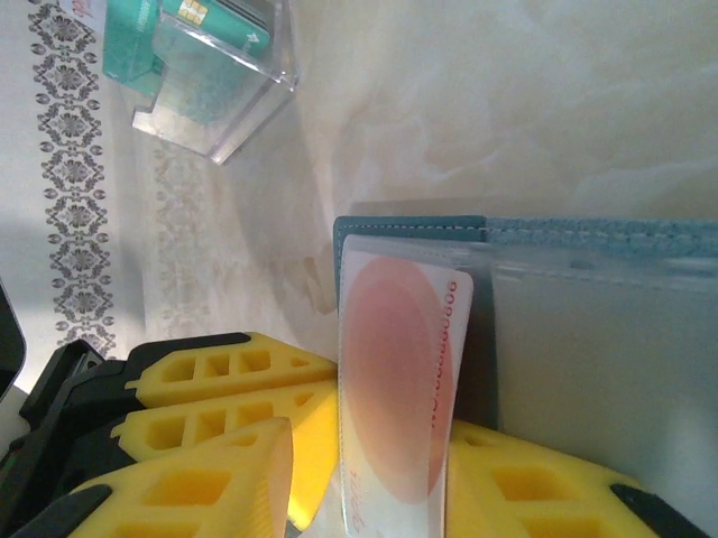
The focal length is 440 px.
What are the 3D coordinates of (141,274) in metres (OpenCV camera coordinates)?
(-0.290, 0.000, 0.586)

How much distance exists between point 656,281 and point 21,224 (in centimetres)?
69.2

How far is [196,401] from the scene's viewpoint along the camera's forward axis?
12.6cm

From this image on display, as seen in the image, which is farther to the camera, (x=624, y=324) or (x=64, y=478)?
(x=64, y=478)

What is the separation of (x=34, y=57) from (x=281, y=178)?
57.4cm

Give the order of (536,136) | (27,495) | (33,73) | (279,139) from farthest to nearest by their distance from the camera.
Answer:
(33,73) → (279,139) → (27,495) → (536,136)

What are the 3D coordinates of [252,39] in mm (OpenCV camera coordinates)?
(-39, -85, 160)

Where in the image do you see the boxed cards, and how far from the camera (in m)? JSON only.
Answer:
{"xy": [219, 25], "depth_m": 0.154}

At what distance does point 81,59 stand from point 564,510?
0.721 m

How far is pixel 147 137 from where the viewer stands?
46.6cm

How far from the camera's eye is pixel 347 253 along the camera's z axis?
0.378ft

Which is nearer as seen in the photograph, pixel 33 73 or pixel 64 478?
pixel 64 478

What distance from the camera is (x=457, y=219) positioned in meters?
0.096

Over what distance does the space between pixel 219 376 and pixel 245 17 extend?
12.5 centimetres

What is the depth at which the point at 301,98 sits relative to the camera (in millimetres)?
161

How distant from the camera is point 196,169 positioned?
0.980 ft

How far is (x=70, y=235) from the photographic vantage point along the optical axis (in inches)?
23.28

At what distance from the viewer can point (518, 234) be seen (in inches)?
3.35
